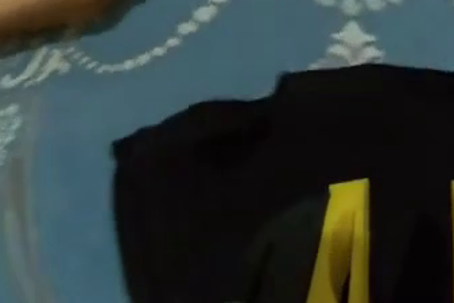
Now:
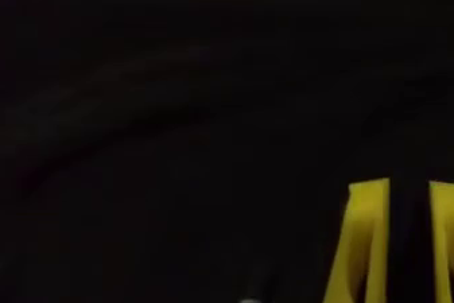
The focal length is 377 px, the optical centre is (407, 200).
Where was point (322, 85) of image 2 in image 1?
out of view
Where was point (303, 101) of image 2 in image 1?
out of view
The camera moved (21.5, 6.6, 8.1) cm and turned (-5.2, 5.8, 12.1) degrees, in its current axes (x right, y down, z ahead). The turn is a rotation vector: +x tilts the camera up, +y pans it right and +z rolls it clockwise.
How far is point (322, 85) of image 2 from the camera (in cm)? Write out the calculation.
Match in image 1: out of view, so can't triangulate
Depth by eye ~ 22.0 cm
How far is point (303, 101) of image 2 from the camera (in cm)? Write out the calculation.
Match in image 1: out of view, so can't triangulate
Depth by eye ~ 21.4 cm
